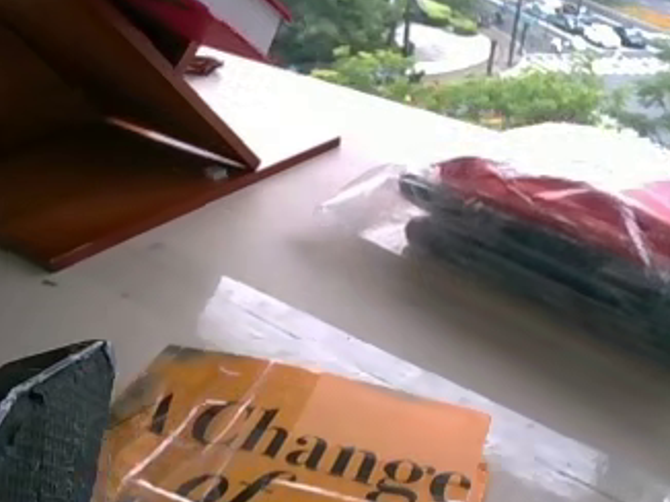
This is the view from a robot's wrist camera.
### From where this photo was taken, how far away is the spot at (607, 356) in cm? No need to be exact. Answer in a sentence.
Along the camera's viewing axis, the spot at (607, 356) is 42 centimeters out.

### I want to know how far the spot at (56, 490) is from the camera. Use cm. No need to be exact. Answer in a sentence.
The range from the camera to the spot at (56, 490) is 8 centimeters.

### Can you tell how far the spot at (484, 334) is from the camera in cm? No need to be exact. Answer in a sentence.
The depth of the spot at (484, 334) is 43 centimeters.

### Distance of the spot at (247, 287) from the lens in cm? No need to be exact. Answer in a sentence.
The spot at (247, 287) appears at a camera distance of 46 centimeters.

